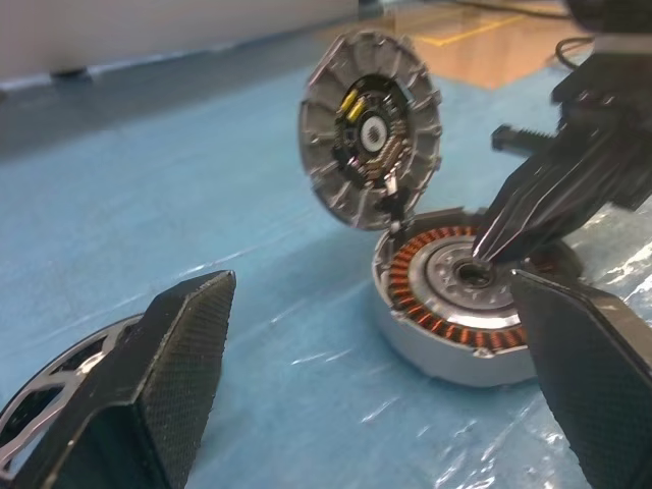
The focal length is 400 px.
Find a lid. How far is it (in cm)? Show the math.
Pixel: (370, 127)
Edges: (370, 32), (370, 229)
Span in pixels = 229 - 32 = 197 px
Actual span ≈ 8.8 cm
Depth = focal length · actual span / span in pixels = 400 · 8.8 / 197 = 17.9 cm
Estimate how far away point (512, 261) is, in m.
0.163
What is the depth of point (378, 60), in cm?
17.8
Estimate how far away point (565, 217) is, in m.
0.153
